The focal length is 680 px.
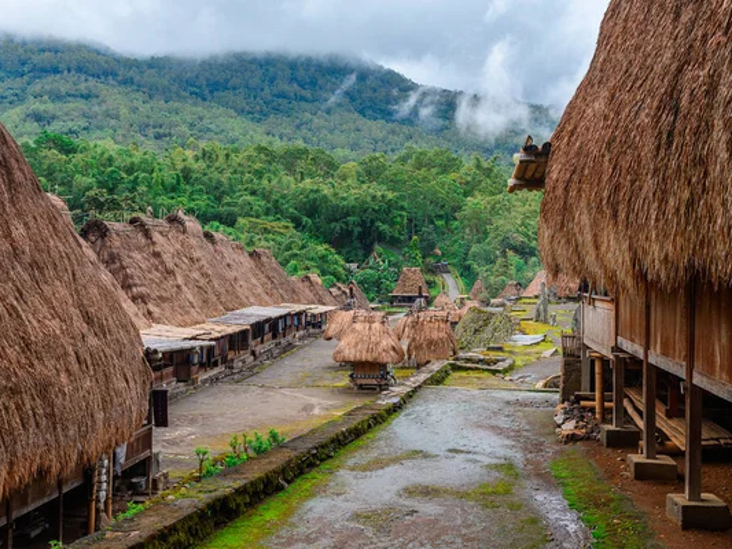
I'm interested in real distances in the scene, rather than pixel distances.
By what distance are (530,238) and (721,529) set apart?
66.5 m

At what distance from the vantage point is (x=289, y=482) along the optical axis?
9352 millimetres

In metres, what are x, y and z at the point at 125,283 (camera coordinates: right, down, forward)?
(-7.43, 0.28, 20.85)

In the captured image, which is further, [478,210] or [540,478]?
[478,210]

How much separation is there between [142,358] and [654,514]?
6916mm

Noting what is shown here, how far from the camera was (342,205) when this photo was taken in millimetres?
69984

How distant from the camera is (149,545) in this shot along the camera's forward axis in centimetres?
632

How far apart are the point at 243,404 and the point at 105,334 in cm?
1056

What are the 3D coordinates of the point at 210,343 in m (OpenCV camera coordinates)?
(-4.04, 1.81, 17.58)

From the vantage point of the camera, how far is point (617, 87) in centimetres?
682

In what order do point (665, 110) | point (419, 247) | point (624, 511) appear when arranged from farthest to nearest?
point (419, 247) → point (624, 511) → point (665, 110)

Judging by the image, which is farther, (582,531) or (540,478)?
(540,478)

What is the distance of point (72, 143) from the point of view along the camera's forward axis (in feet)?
193

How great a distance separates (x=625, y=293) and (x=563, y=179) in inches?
69.1

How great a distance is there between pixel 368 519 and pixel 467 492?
5.83 feet

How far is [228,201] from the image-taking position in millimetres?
63128

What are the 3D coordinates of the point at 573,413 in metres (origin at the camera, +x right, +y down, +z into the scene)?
(3.98, 2.67, 13.00)

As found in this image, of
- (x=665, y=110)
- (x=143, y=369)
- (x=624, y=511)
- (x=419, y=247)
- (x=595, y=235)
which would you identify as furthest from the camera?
(x=419, y=247)

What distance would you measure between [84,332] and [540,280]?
161 feet

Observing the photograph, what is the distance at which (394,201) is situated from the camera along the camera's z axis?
7540cm

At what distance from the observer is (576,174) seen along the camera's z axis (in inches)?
292

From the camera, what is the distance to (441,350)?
26616 mm

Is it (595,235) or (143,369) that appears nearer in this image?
(595,235)
